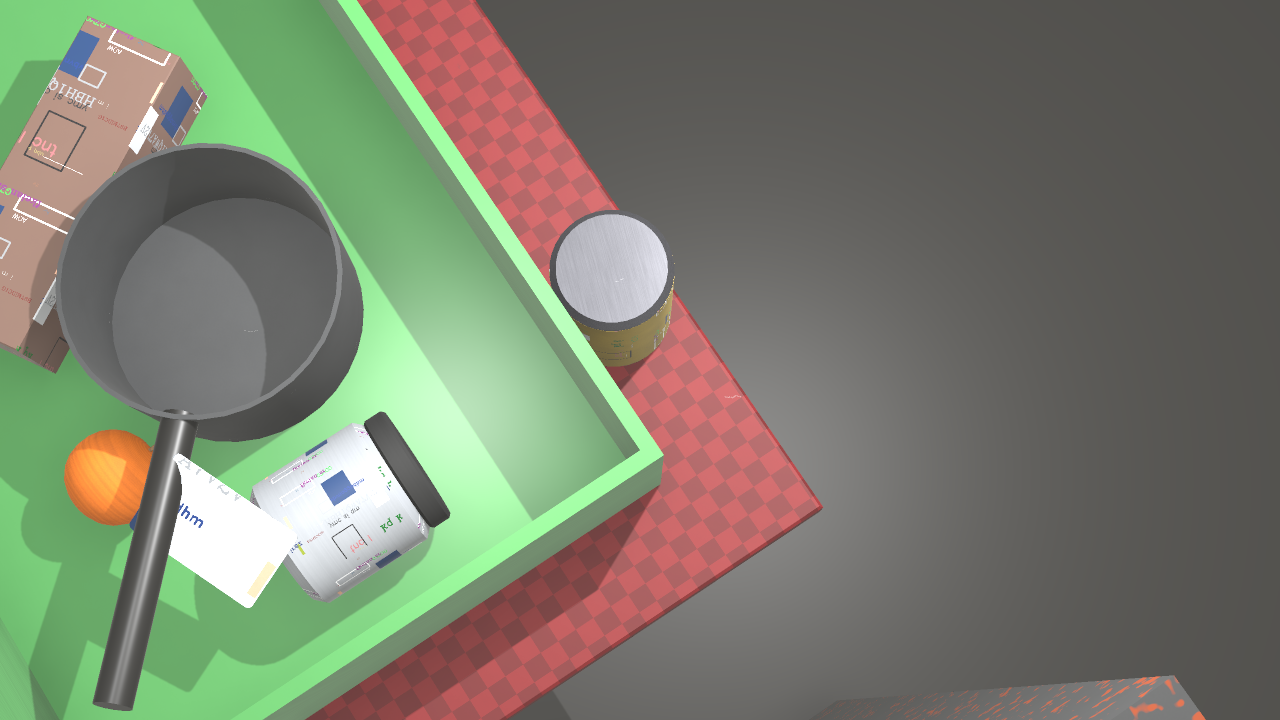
What's the depth of the pot seen at (201, 331) in this frame, in centimetres? -> 106.6 centimeters.
Looking at this photo, what's the depth of the box seen at (71, 158), in centimetres? -> 102.1 centimeters.
Does the card seen at (225, 536) lie farther from the camera than the point at (631, 207)? Write 1 for yes and 0 for no. -> 0
Depth estimate for the can seen at (615, 283), please. In centimetres, please. -> 96.8 centimeters.
How far is the pot seen at (201, 331) located from the point at (486, 310), in centimetres? -> 18.4 centimeters.
Depth estimate for the point at (578, 110), please. In centimetres, please. -> 182.8 centimeters.
